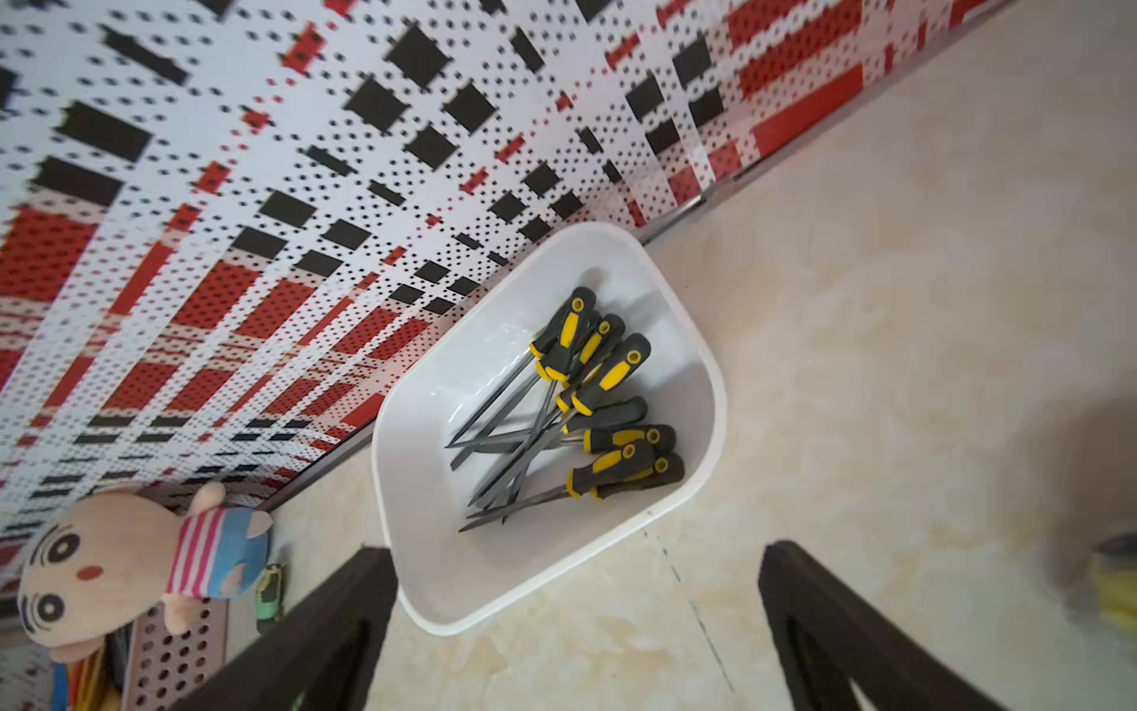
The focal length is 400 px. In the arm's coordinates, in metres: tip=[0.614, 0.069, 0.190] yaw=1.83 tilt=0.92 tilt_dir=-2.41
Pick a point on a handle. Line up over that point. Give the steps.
Handle: pixel (633, 351)
Where the gripper would land: (722, 529)
Error right in the picture ≈ -0.035 m
Error up in the picture ≈ 0.098 m
Picture right, in the arm's axes = (cos(yaw), sin(yaw)) = (cos(1.83), sin(1.83)) = (-0.256, 0.967)
Picture up, in the arm's axes = (-sin(yaw), cos(yaw)) = (-0.967, -0.256)
Move = error right · picture right + error up · picture up = -0.035 · (-0.256, 0.967) + 0.098 · (-0.967, -0.256) = (-0.086, -0.059) m
Goal = tip + move = (0.614, 0.069) + (-0.086, -0.059) = (0.528, 0.010) m
Length of the move = √((-0.086)² + (-0.059)²) = 0.104 m
Already lined up (within 0.02 m)? 0.104 ≥ 0.02, so no
